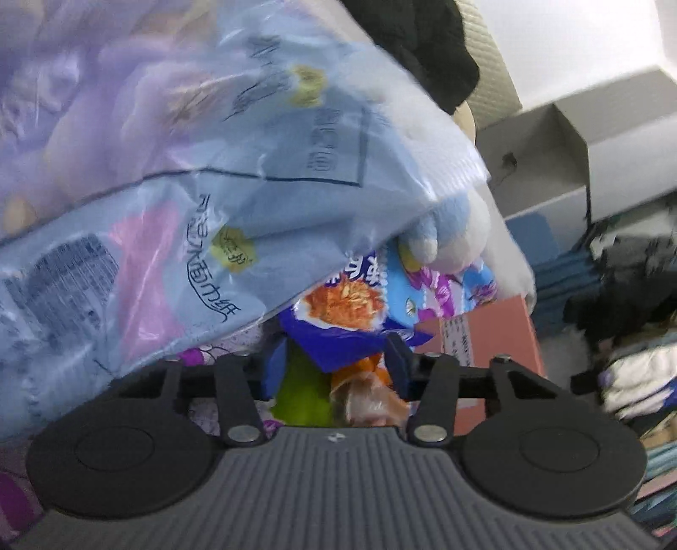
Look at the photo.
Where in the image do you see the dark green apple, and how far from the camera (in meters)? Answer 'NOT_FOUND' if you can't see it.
NOT_FOUND
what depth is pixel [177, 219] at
approx. 0.117 meters
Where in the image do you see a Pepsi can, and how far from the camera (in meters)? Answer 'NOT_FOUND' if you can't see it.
NOT_FOUND
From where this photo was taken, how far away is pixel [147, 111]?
approx. 0.086 meters
